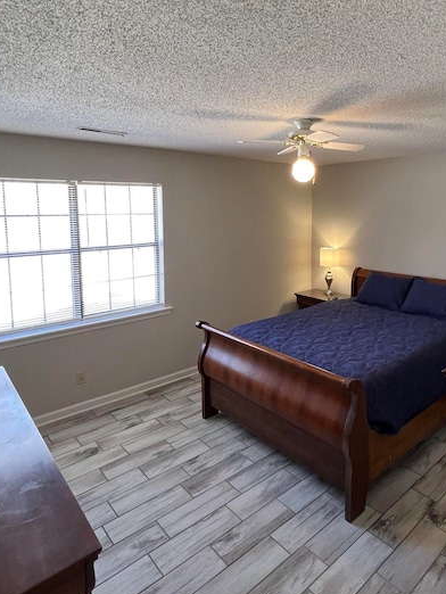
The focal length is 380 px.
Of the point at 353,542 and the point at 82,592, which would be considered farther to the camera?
the point at 353,542

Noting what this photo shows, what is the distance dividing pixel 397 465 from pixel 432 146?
8.90ft

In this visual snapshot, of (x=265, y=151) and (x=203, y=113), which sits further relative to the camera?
(x=265, y=151)

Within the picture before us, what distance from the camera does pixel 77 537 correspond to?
1092 mm

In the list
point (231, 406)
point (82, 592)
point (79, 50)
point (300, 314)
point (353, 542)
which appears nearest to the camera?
point (82, 592)

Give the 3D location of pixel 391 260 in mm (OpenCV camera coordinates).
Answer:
(2004, -454, 4209)

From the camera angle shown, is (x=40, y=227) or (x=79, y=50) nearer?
(x=79, y=50)

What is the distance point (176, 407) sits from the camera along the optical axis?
3643 millimetres

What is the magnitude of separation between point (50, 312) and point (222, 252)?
5.71ft

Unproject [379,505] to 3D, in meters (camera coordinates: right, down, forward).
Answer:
(0.95, 1.22, 2.34)

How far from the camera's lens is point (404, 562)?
1969mm

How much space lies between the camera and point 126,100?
6.56 feet

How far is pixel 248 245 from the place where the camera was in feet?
14.7

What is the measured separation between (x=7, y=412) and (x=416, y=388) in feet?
7.64

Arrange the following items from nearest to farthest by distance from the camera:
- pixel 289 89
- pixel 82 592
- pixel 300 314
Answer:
pixel 82 592 → pixel 289 89 → pixel 300 314

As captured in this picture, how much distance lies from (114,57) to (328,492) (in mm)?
2609

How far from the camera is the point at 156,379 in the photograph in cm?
406

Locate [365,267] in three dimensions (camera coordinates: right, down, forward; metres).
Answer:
(1.79, -0.38, 4.50)

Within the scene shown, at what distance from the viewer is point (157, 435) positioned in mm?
3241

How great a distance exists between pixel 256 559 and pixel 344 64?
2361mm

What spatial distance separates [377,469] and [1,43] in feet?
9.13

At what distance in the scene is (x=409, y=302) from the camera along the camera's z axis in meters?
3.75

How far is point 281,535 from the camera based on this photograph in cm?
221
